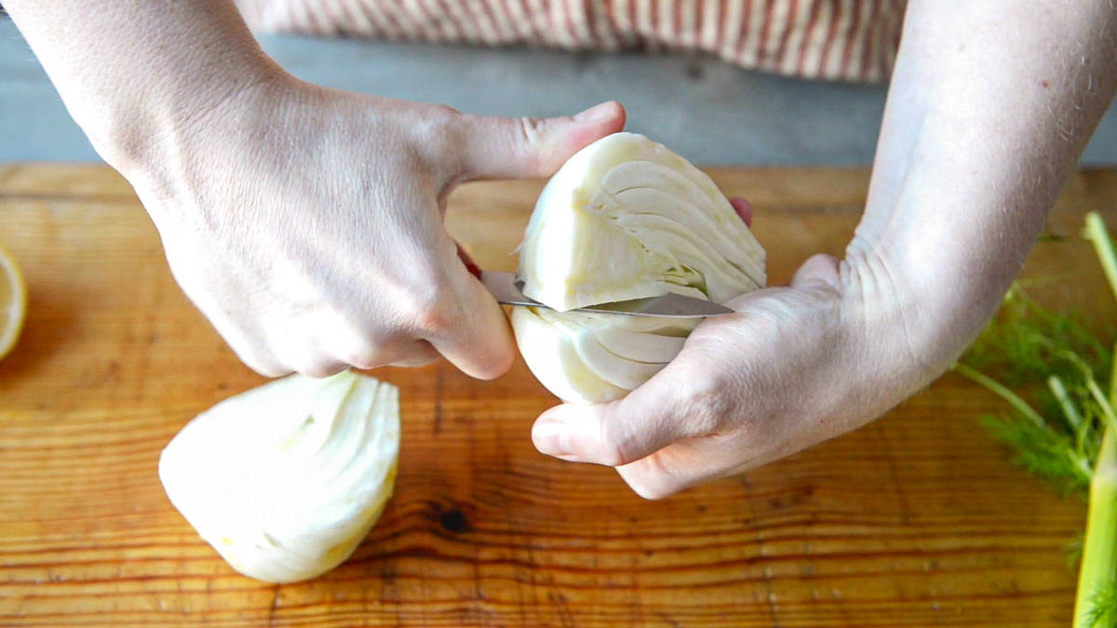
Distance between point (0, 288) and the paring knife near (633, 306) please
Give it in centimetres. About 29.8 cm.
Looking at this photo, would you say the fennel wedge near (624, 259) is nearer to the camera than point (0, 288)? Yes.
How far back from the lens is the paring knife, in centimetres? About 42.2 cm.
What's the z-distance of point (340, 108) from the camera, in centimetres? About 39.8 cm.
